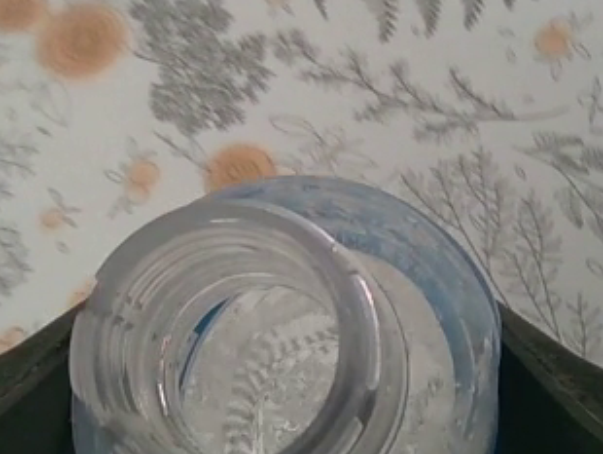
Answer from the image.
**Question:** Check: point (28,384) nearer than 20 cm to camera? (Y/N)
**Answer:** Y

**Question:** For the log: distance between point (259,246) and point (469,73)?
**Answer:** 23.6 cm

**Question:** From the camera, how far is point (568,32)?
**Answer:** 32.8 cm

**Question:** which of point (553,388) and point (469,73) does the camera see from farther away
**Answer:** point (469,73)

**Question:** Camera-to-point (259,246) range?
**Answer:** 11.5 cm

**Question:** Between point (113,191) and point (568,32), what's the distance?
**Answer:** 20.7 cm

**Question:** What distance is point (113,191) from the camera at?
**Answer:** 32.5 cm

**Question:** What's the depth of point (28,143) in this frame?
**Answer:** 33.8 cm

